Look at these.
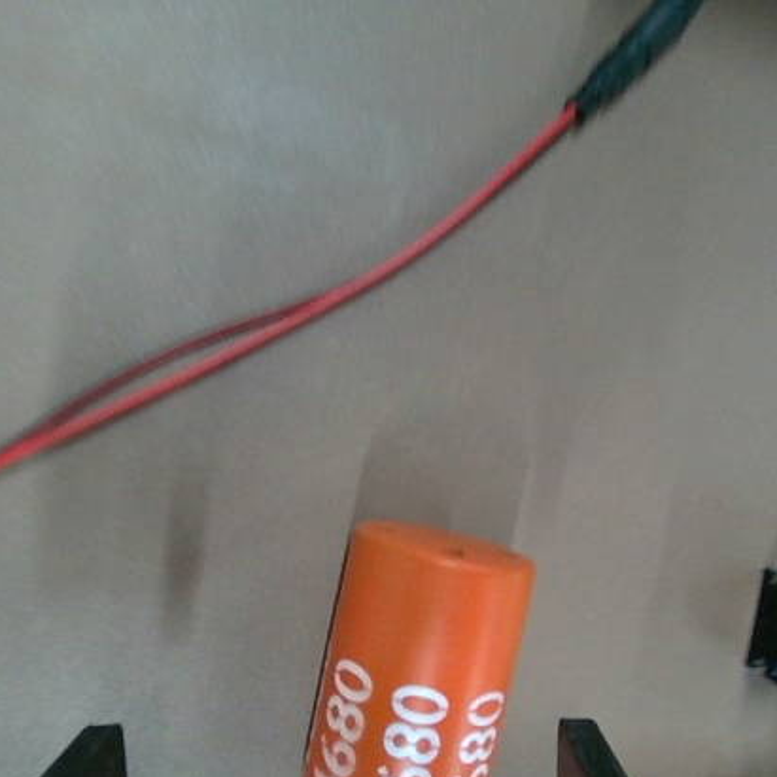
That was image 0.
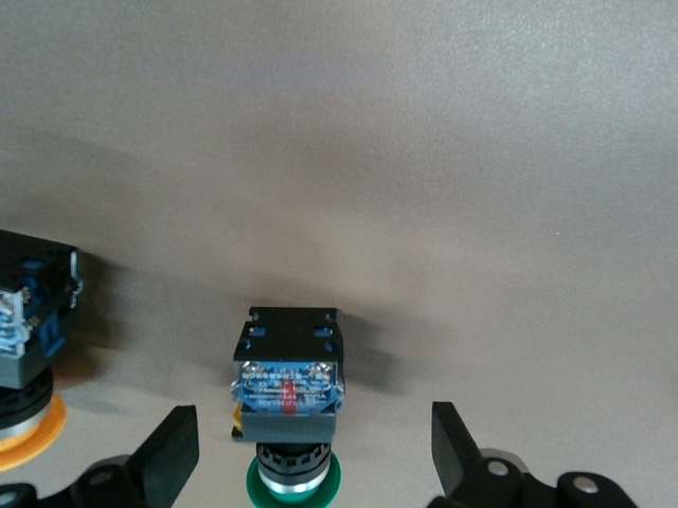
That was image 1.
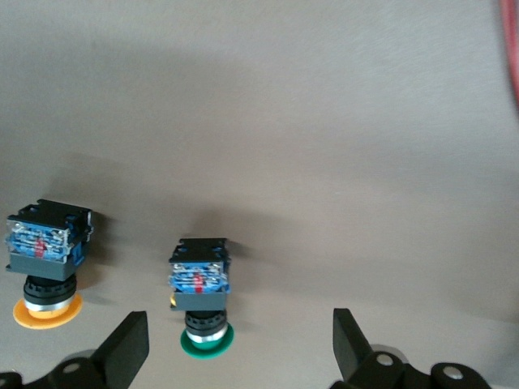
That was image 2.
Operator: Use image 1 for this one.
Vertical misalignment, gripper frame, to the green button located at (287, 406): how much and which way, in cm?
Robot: up 1.5 cm
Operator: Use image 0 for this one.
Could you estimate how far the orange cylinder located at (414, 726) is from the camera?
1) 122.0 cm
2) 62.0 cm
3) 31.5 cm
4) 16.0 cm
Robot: 4
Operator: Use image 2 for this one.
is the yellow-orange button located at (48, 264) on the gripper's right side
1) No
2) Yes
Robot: 1
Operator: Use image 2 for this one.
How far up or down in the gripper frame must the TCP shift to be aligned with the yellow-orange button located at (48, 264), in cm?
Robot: up 1.9 cm
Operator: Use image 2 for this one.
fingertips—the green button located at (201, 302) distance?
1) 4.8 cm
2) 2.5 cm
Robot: 1
